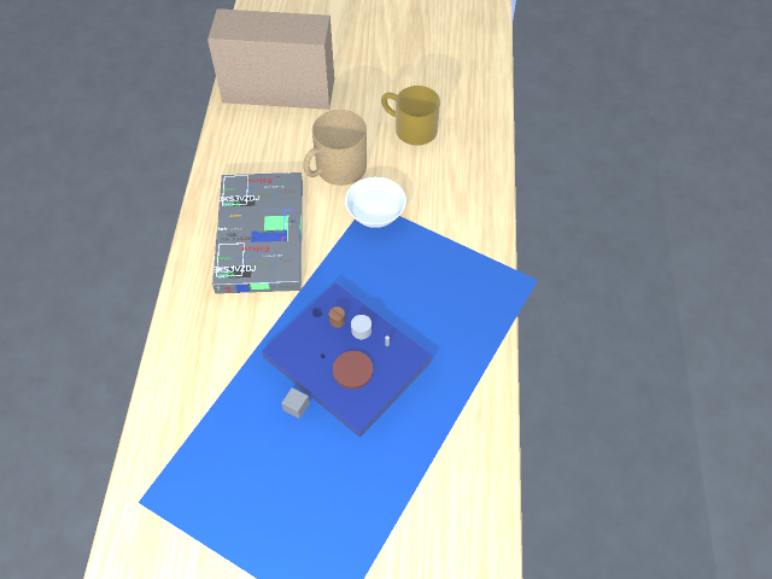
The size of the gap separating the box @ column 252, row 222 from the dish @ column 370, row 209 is 2.7 inches.
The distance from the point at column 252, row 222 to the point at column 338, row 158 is 6.5 inches.
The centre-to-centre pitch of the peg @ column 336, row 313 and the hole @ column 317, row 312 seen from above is 1.3 inches.
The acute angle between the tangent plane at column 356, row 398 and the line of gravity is 90°.
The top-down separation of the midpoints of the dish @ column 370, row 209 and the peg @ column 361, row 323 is 9.1 inches.
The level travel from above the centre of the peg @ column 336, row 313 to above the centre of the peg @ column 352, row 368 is 3.2 inches.
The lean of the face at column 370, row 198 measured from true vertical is 90°.
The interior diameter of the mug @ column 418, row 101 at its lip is 2.7 inches.
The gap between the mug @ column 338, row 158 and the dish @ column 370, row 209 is 0.7 inches.
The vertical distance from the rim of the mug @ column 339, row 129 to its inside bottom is 3.2 inches.
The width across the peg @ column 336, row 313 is 0.9 inches.
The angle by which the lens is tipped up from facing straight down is 33°.
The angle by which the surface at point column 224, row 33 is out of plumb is 89°.
